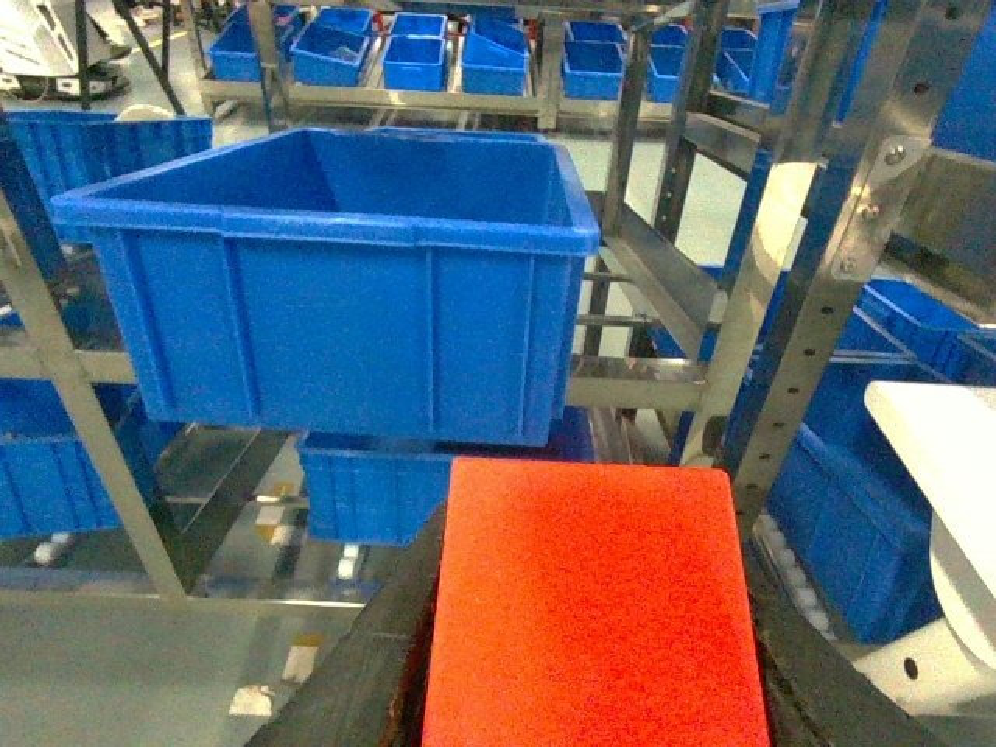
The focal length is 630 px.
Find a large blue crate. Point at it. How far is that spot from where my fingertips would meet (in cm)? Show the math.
Where the fingertips would meet: at (565, 528), depth ≈ 10.1 cm
Large blue crate: at (335, 273), depth ≈ 40.6 cm
Ahead = object depth − fingertip depth = 40.6 − 10.1 = 30.5 cm
Right of the fingertips ≈ -12.3 cm
Down from the fingertips ≈ -9.7 cm
Total distance = √(ahead² + right² + down²) = √(30.5² + (-12.3)² + (-9.7)²) = 34.3 cm
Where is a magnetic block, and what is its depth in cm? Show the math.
Location: (592, 624)
Edge pixels: (436, 602), (747, 602)
Size in the image = 747 − 436 = 311 px
Physical size ≈ 3.5 cm
Distance = focal length × physical size / size in the image = 630 × 3.5 / 311 = 7.1 cm
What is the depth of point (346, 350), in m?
0.439
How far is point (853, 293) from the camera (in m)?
0.602
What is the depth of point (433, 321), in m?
0.423
